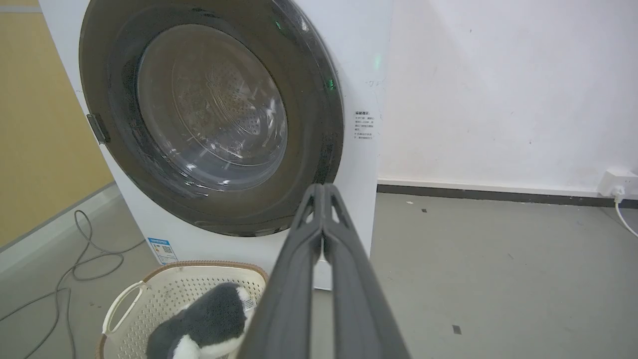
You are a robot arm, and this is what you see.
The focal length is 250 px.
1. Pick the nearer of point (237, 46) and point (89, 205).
point (237, 46)
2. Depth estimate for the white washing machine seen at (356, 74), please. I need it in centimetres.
35.7cm
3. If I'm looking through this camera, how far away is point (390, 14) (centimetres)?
31.3cm
